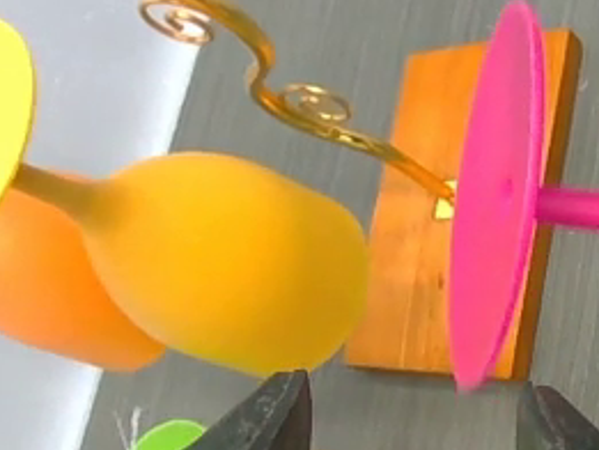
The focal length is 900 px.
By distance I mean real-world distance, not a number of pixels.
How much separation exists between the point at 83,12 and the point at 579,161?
1.458 feet

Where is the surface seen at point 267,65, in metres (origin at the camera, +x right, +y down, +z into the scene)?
(-0.013, -0.070, 0.410)

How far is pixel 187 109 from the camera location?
792mm

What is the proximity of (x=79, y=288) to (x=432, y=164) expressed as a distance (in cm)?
25.5

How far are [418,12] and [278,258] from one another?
0.363 meters

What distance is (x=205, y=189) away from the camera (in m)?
0.321

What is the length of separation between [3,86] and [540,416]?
7.44 inches

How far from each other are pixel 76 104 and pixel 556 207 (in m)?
0.639

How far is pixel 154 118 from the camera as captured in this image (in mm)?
809

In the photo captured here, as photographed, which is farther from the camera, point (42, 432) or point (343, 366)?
point (42, 432)

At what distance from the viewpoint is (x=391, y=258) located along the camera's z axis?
549 mm

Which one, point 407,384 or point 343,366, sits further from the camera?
point 343,366

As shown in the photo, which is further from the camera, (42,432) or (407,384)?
(42,432)

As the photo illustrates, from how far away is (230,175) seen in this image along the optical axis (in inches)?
13.04

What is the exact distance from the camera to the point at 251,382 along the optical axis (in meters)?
0.621

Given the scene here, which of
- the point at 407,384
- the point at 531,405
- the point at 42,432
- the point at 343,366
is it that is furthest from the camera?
the point at 42,432

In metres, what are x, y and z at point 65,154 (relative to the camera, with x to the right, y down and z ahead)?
(-0.184, -0.054, 0.755)

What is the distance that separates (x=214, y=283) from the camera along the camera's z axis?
0.318m

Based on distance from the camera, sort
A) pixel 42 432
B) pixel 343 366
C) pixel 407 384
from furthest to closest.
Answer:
pixel 42 432 > pixel 343 366 > pixel 407 384

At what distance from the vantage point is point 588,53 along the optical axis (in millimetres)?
529

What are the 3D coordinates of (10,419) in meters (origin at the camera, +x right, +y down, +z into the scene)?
(-0.220, 0.151, 0.716)

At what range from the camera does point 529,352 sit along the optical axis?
1.569 feet

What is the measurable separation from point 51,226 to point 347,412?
0.257 meters
